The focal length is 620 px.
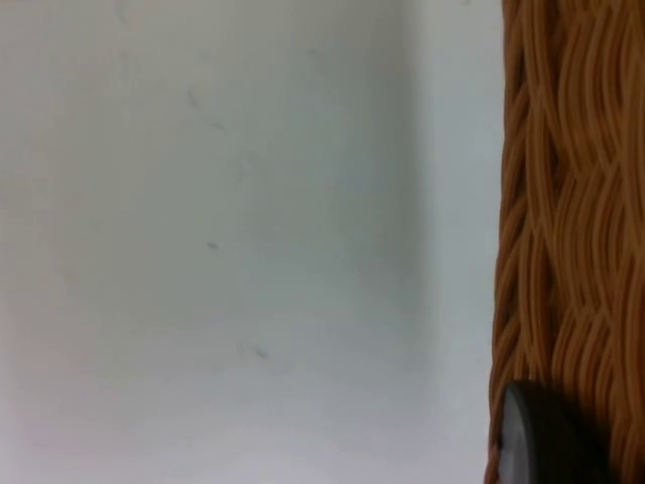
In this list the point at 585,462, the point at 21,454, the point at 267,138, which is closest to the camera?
the point at 585,462

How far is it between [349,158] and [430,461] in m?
0.18

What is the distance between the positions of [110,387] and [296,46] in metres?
0.19

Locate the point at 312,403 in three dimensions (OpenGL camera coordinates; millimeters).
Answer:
(-7, -79, -323)

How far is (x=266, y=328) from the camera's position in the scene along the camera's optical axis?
0.31m

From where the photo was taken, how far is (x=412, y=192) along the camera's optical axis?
357 millimetres

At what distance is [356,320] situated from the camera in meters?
0.34

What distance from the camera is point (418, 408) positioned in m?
0.35

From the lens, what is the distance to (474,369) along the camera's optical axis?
371mm

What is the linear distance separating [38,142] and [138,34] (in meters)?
0.07

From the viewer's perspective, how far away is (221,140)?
30.6 centimetres

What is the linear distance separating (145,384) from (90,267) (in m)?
0.06

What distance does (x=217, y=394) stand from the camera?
30.1 centimetres

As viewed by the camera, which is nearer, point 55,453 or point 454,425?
point 55,453

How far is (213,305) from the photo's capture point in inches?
11.87

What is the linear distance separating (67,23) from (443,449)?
0.29 meters

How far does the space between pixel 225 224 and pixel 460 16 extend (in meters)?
0.20

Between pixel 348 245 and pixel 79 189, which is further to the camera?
pixel 348 245

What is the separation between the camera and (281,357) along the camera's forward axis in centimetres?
31.6

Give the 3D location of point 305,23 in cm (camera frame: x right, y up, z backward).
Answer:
(-1.1, 12.1, -32.9)

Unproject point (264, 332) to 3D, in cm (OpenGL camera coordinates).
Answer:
(-3.1, -4.0, -31.3)

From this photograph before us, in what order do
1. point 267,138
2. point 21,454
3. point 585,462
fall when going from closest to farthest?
1. point 585,462
2. point 21,454
3. point 267,138

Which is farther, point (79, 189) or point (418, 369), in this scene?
point (418, 369)
